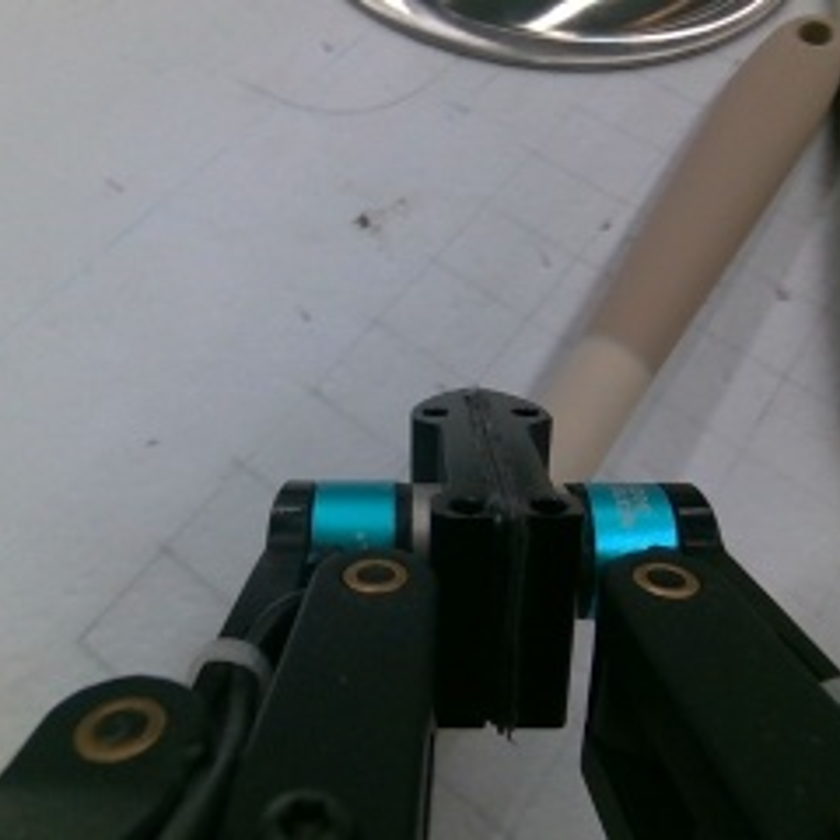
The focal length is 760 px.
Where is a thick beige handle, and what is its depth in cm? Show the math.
Location: (757, 131)
Endpoints: (649, 221), (722, 268)
Apparent size = √((722 - 649)² + (268 - 221)²) = 87 px
True size ≈ 1.8 cm
Depth = focal length · true size / apparent size = 760 · 1.8 / 87 = 15.7 cm
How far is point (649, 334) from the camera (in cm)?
14.3
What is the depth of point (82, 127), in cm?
17.9
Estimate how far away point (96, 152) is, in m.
0.17
